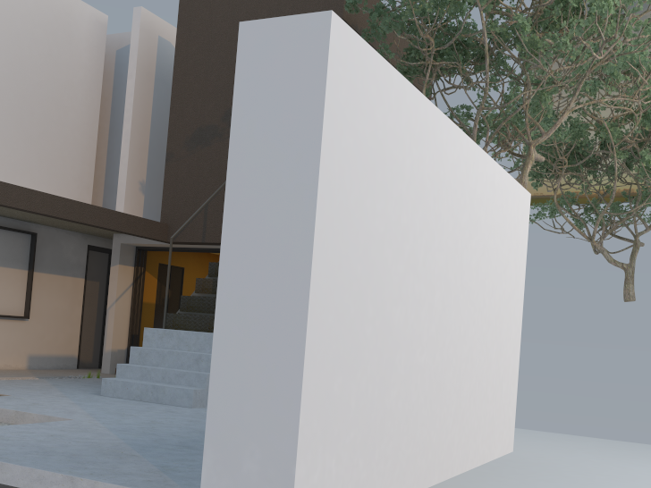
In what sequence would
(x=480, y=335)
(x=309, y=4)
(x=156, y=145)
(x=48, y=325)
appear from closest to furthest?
(x=480, y=335) < (x=309, y=4) < (x=48, y=325) < (x=156, y=145)

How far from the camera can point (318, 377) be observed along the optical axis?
3537mm

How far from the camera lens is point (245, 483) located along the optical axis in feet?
11.3

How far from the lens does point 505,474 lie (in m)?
9.69

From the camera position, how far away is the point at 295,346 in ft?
11.3

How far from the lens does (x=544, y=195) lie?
21.5 m

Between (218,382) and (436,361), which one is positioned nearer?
(218,382)

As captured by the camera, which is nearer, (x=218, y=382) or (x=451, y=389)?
(x=218, y=382)

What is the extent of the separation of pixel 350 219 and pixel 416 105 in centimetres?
109

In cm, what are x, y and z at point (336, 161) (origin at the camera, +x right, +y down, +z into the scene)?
(5, -38, 366)

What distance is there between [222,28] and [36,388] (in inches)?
233

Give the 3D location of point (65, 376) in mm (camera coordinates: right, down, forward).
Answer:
(-3641, 1859, 10941)

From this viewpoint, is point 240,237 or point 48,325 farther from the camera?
point 48,325

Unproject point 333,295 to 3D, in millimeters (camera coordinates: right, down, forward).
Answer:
(35, 239, 3652)

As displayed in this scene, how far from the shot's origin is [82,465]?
420 cm

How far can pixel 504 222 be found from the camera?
21.3 feet

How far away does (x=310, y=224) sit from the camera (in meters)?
3.49

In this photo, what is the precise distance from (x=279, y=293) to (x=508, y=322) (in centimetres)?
368

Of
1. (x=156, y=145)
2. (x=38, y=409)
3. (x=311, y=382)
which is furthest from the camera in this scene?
(x=156, y=145)

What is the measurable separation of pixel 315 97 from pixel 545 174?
13.1 metres

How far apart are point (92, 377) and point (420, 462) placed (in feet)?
24.1

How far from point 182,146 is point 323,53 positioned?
8350mm

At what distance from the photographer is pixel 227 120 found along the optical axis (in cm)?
1135
